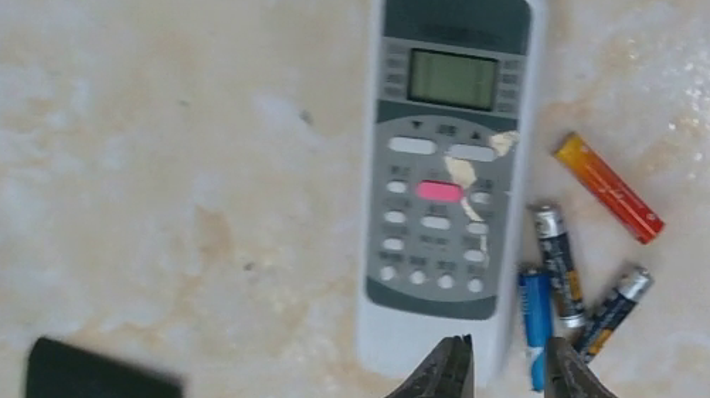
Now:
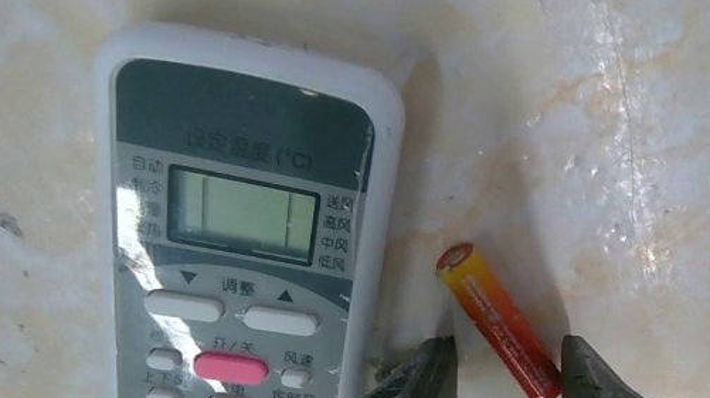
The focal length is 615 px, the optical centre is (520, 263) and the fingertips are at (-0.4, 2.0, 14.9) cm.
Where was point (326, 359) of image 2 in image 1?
[502, 183]
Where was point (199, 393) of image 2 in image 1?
[418, 211]
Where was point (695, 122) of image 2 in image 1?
out of view
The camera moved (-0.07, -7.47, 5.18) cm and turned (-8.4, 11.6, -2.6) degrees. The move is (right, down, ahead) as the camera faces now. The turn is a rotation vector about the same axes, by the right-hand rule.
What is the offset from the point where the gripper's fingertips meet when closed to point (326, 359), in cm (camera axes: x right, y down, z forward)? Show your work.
Match in image 1: (502, 183)
Lens distortion: small
Corrected for the turn = (502, 183) rotated by (8.4, -11.6, 2.6) degrees = (378, 81)
Disparity in y = 81 − 359 = -278 px
Pixels from centre = 81 − 263 = -182 px
Depth = (focal length × move down − pixels from centre × move ahead) ÷ disparity = (615 × (-7.47) − (-182) × 5.18) ÷ (-278) = (-4594.05 − (-942.76)) ÷ (-278) = -3651.29 ÷ (-278) = 13.1 cm
Right of the camera = (x − centre x) × depth ÷ focal length = (326 − 520) × 13.1 ÷ 615 = -4.1 cm
Down from the camera = (y − centre y) × depth ÷ focal length = (359 − 263) × 13.1 ÷ 615 = 2.0 cm
From the fingertips = (right, down, depth) − fingertips = (-4.1, 2.0, 13.1) − (-0.4, 2.0, 14.9) = (-3.7, 0.0, -1.8) cm
Between the fingers? maybe
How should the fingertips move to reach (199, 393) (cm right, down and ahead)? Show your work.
Match in image 1: (418, 211)
Lens distortion: small
Corrected for the turn = (418, 211) rotated by (8.4, -11.6, 2.6) degrees = (284, 104)
Disparity in y = 104 − 393 = -289 px
Pixels from centre = 104 − 263 = -159 px
Depth = (focal length × move down − pixels from centre × move ahead) ÷ disparity = (615 × (-7.47) − (-159) × 5.18) ÷ (-289) = (-4594.05 − (-823.62)) ÷ (-289) = -3770.43 ÷ (-289) = 13.0 cm
Right of the camera = (x − centre x) × depth ÷ focal length = (199 − 520) × 13.0 ÷ 615 = -6.8 cm
Down from the camera = (y − centre y) × depth ÷ focal length = (393 − 263) × 13.0 ÷ 615 = 2.7 cm
From the fingertips = (right, down, depth) − fingertips = (-6.8, 2.7, 13.0) − (-0.4, 2.0, 14.9) = (-6.4, 0.7, -1.9) cm
Between the fingers? no
